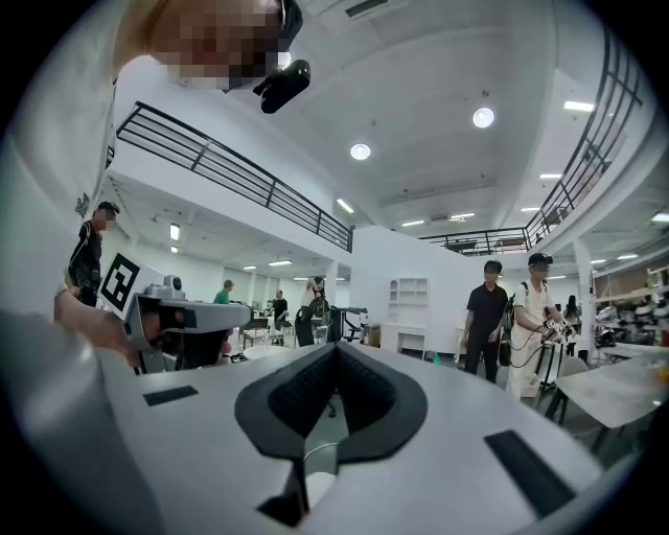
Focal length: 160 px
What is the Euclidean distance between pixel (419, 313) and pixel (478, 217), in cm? Close to 715.2cm.
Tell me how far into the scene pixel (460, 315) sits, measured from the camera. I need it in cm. Around 301.2cm.
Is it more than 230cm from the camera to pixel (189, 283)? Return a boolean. true
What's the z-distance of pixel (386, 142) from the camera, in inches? The depth is 160.9in.
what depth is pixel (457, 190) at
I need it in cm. I'd say 527.9cm.
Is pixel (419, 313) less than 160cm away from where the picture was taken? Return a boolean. false
